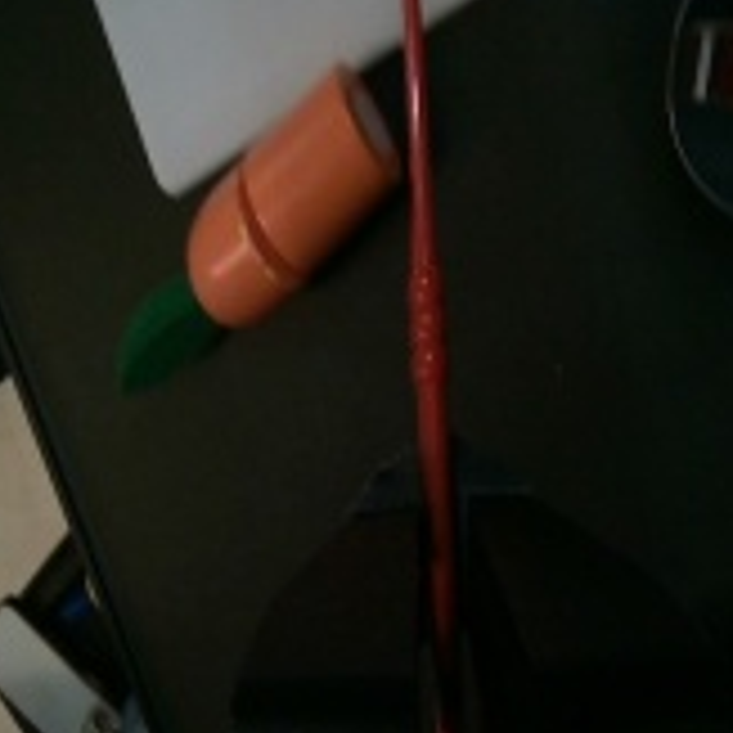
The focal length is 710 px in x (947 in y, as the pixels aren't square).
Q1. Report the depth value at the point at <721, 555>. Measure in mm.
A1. Around 230 millimetres

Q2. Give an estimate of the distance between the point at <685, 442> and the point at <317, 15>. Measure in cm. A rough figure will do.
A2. Around 16 centimetres

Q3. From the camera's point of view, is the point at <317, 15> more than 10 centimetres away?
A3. Yep

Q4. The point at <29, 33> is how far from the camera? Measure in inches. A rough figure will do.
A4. Around 11 inches

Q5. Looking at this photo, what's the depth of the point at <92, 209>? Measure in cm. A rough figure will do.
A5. Around 29 centimetres

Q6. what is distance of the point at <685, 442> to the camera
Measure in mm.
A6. Around 227 millimetres

